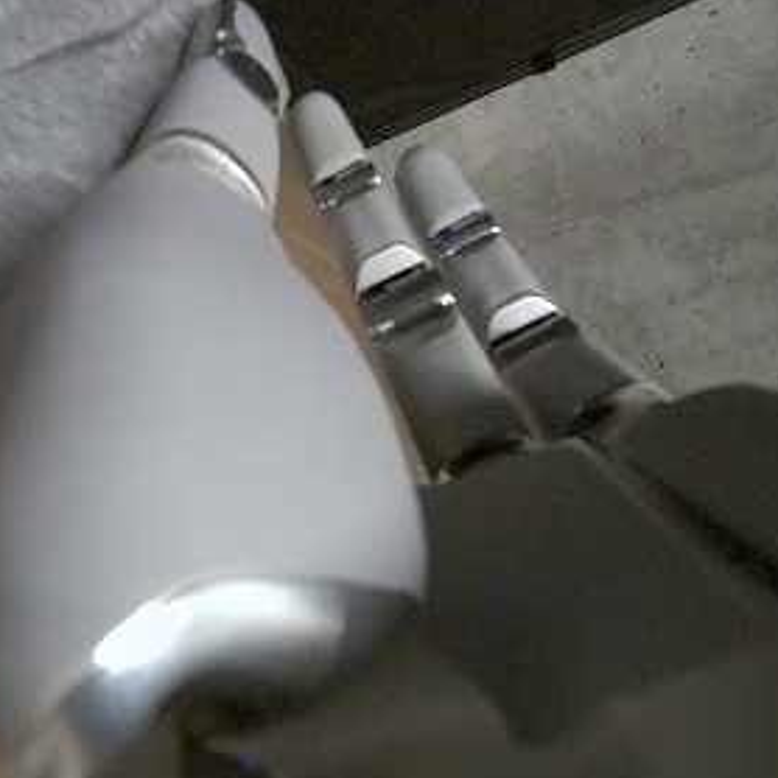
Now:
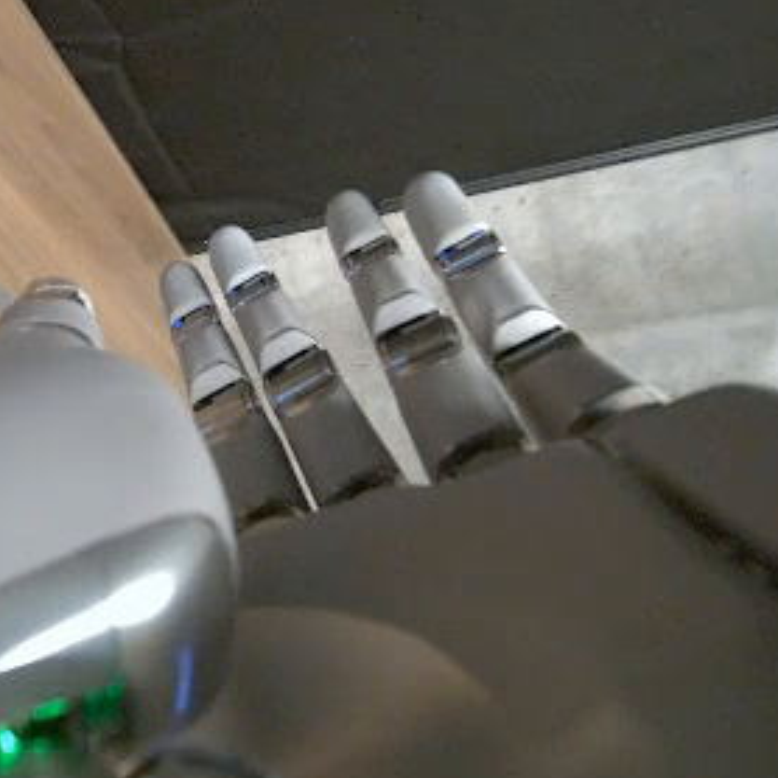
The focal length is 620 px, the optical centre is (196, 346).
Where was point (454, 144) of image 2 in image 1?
out of view
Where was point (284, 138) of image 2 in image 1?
[426, 22]
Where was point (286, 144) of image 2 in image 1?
[430, 27]
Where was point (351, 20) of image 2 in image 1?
out of view
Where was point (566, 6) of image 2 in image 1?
out of view
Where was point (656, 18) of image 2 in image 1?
out of view
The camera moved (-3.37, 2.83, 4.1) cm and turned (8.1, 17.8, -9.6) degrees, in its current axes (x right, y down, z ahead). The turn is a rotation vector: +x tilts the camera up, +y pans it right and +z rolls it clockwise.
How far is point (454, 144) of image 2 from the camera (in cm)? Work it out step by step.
In image 1: out of view, so can't triangulate
Estimated depth ≈ 74.4 cm
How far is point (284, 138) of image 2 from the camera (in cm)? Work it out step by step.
In image 1: (426, 22)
Lens distortion: small, but non-square pixels can throw off triangulation
Estimated depth ≈ 71.9 cm
